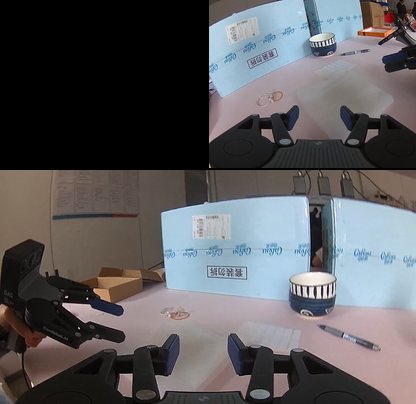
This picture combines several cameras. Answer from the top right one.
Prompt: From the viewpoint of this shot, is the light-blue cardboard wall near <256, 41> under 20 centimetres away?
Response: no

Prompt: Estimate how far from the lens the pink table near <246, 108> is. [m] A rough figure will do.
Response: 0.28 metres

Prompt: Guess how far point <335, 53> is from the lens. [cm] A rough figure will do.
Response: 49 centimetres

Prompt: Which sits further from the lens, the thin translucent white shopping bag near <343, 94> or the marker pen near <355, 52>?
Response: the marker pen

